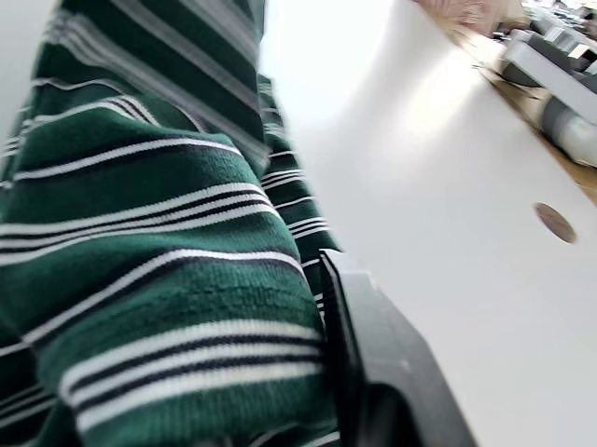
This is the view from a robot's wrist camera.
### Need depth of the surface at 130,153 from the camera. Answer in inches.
3.4 inches.

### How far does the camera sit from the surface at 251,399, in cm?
6.2 centimeters.

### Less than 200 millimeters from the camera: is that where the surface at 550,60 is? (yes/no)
No.

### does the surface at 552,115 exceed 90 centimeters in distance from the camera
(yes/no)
No.

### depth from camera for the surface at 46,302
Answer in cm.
6.7 centimeters.

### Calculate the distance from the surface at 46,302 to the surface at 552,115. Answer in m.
0.584 meters.

